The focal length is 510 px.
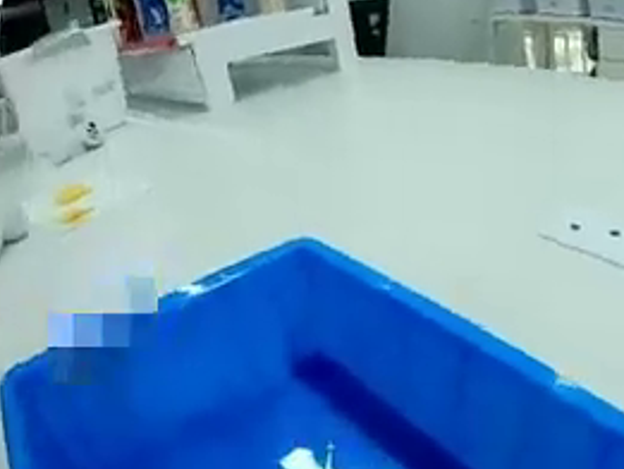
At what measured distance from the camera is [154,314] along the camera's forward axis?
0.719 feet

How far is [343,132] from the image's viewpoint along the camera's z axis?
676 mm

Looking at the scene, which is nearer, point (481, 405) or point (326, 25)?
point (481, 405)

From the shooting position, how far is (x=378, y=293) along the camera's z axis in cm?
21.0

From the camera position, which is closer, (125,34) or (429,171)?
(429,171)

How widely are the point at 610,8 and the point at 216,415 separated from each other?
2402mm

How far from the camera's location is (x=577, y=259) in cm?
33.0

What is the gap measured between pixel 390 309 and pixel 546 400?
0.078 m

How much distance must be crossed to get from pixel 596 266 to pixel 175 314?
282 millimetres

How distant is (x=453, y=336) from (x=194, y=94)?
37.52 inches

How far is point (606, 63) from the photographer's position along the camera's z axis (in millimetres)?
1907

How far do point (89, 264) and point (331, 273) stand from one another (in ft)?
0.991

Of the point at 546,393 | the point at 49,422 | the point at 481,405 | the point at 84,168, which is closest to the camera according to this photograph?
the point at 546,393

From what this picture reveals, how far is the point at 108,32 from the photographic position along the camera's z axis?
0.950 m

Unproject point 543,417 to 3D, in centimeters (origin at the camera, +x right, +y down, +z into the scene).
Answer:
(7.8, 6.0, 14.8)

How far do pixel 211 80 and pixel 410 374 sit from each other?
868 mm

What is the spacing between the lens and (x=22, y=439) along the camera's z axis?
153 mm

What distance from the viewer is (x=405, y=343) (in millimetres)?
204

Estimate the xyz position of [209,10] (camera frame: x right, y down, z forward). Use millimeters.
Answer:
(-279, -633, 1303)

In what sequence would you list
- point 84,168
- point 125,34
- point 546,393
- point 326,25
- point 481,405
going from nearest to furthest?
point 546,393, point 481,405, point 84,168, point 326,25, point 125,34

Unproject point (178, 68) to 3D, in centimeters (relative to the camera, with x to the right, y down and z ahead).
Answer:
(-28.4, -36.2, 102.3)

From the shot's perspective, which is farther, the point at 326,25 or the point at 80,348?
the point at 326,25

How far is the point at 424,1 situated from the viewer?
1813 mm
